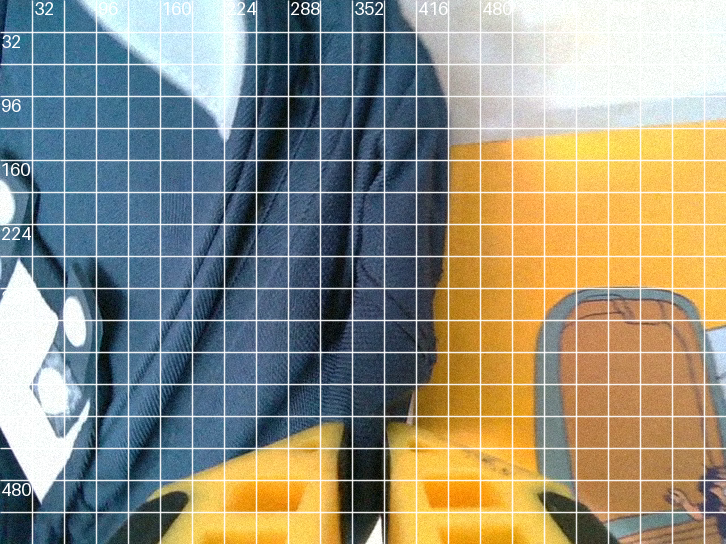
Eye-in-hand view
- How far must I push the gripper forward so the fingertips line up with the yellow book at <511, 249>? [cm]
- about 2.8 centimeters
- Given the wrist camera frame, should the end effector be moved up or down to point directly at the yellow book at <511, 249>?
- up
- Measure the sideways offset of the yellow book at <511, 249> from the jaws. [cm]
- 3.4 centimeters to the right
